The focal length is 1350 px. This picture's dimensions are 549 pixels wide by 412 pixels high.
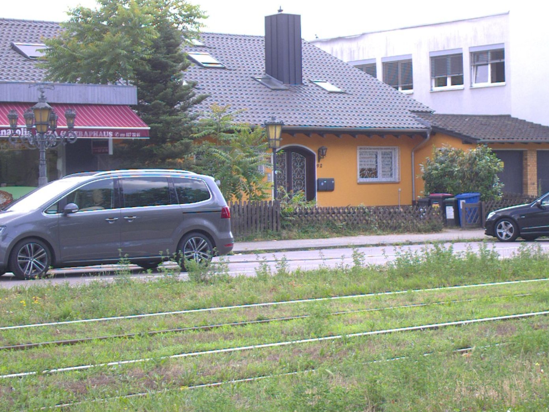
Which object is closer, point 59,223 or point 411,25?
point 59,223

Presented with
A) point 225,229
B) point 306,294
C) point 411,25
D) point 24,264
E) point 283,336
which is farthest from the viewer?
point 411,25

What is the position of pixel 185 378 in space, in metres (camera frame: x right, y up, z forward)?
(-0.67, -1.28, 10.11)

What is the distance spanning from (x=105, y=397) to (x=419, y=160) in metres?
41.3

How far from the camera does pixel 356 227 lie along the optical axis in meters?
37.4

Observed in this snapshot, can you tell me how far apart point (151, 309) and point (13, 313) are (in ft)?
5.05

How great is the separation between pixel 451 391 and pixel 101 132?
28136 mm

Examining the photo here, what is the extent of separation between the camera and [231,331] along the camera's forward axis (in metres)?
13.3

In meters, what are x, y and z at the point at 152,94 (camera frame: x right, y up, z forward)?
(-3.42, 3.10, 37.82)

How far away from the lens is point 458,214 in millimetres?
41494

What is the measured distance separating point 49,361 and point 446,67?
172 feet

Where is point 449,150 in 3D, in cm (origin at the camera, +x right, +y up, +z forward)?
(560, 174, 4317)

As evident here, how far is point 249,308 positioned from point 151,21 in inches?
920

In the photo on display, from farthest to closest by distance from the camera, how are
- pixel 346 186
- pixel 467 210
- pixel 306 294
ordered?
pixel 346 186 → pixel 467 210 → pixel 306 294

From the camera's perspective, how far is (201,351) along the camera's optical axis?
38.4 feet

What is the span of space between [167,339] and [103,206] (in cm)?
918

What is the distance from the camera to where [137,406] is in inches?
341

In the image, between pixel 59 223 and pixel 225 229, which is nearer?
pixel 59 223

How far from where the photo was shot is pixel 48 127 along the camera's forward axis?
114 ft

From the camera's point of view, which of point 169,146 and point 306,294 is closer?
point 306,294

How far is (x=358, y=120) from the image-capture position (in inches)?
1841

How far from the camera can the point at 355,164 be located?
157ft

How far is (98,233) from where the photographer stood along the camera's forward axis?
2161 cm
